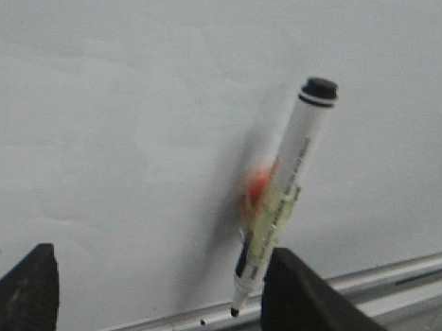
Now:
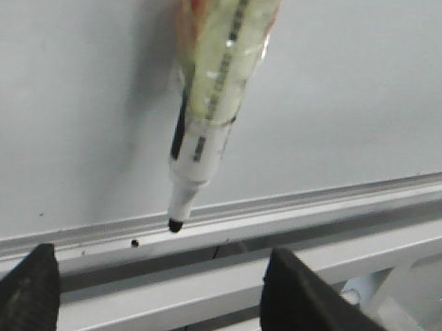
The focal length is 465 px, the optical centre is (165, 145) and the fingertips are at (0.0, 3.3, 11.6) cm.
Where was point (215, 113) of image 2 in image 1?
[263, 256]
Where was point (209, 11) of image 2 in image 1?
[262, 211]
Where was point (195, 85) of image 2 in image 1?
[253, 242]
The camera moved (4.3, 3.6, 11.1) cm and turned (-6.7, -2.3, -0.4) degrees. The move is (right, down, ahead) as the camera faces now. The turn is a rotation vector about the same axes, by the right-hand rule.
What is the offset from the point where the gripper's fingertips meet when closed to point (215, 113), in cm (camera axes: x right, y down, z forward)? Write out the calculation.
Match in image 1: (263, 256)
Lens distortion: small
Without the rotation = (263, 256) rotated by (6.7, 2.3, 0.4) degrees = (280, 201)
Shift in y = 201 - 113 = 88 px
Pixels from centre = 201 - 145 = 56 px
Depth = (focal length * move down - pixels from centre * move ahead) / shift = (465 * 3.6 - 56 * 11.1) / 88 = (1674 - 621.6) / 88 = 1052.4 / 88 = 12.0 cm
Right of the camera = (x - centre x) * depth / focal length = (215 - 165) * 12.0 / 465 = 1.3 cm
Down from the camera = (y - centre y) * depth / focal length = (113 - 145) * 12.0 / 465 = -0.8 cm
From the fingertips = (right, down, depth) - fingertips = (1.3, -0.8, 12.0) - (0.0, 3.3, 11.6) = (1.3, -4.1, 0.4) cm
Between the fingers? no
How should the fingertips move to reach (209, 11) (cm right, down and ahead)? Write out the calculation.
Match in image 1: (262, 211)
Lens distortion: small
Without the rotation = (262, 211) rotated by (6.7, 2.3, 0.4) degrees = (280, 157)
Shift in y = 157 - 11 = 146 px
Pixels from centre = 157 - 145 = 12 px
Depth = (focal length * move down - pixels from centre * move ahead) / shift = (465 * 3.6 - 12 * 11.1) / 146 = (1674 - 133.2) / 146 = 1540.8 / 146 = 10.6 cm
Right of the camera = (x - centre x) * depth / focal length = (209 - 165) * 10.6 / 465 = 1.0 cm
Down from the camera = (y - centre y) * depth / focal length = (11 - 145) * 10.6 / 465 = -3.1 cm
From the fingertips = (right, down, depth) - fingertips = (1.0, -3.1, 10.6) - (0.0, 3.3, 11.6) = (1.0, -6.4, -1.0) cm
Between the fingers? no
